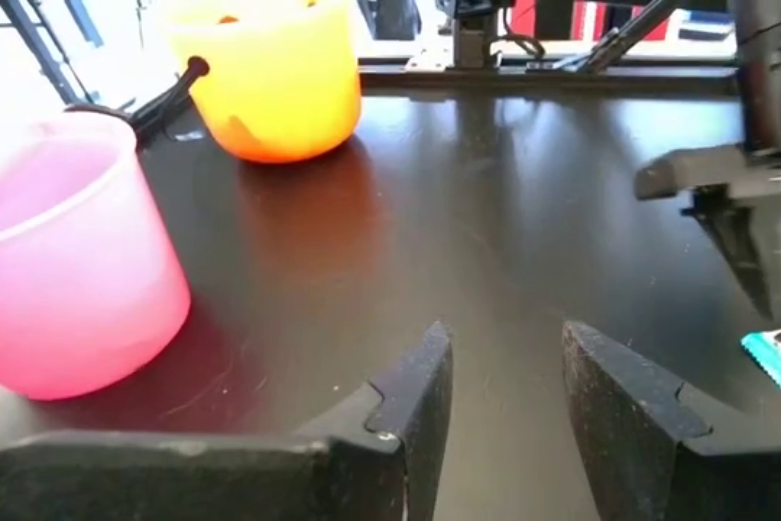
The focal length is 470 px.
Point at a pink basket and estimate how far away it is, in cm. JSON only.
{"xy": [87, 298], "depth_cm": 23.7}
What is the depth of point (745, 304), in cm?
29.7
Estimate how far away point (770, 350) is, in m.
0.26
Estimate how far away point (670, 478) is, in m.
0.06
